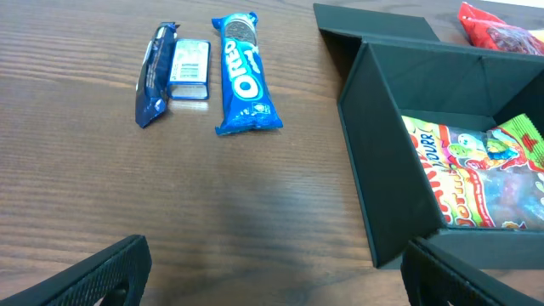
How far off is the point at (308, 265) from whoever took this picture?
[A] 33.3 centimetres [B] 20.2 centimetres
B
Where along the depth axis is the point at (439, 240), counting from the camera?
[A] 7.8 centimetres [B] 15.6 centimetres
B
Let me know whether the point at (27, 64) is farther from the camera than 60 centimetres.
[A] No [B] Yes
A
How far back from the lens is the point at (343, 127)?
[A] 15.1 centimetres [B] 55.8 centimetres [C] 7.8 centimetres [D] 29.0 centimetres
D
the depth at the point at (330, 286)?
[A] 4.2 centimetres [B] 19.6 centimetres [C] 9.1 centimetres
B
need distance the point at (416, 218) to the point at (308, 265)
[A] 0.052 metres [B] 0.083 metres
B
